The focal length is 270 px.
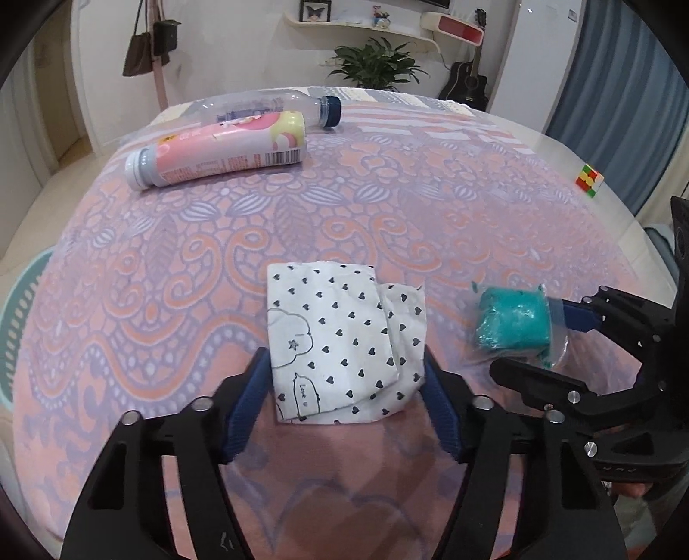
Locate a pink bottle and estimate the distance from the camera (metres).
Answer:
(220,151), 0.177 metres

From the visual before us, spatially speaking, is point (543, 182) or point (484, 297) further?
point (543, 182)

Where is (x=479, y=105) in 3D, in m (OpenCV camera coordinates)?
(1.034, -1.379, 1.499)

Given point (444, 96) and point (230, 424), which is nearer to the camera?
point (230, 424)

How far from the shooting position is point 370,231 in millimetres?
180

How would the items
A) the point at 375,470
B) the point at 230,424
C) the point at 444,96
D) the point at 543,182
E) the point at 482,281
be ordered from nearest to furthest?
the point at 230,424, the point at 375,470, the point at 482,281, the point at 543,182, the point at 444,96

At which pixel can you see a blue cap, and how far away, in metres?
(331, 112), 0.253 metres

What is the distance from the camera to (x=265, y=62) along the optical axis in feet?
3.611

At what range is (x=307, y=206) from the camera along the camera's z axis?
18.8 cm

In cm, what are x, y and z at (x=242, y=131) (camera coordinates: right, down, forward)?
(-8.1, -12.1, 17.4)

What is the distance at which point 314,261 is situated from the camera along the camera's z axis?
0.520 ft

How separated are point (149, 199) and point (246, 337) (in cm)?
16.9

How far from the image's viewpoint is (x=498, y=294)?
132 millimetres

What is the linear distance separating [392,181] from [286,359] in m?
0.180

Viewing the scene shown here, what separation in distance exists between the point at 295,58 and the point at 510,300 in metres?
1.730

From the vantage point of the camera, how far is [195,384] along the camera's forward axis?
0.348ft

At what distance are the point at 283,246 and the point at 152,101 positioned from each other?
5.886 ft

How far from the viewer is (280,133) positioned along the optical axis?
183mm

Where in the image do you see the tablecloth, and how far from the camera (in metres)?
[388,207], 0.200 metres

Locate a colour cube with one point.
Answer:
(589, 180)

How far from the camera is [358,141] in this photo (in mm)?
264

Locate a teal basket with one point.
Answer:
(20, 319)
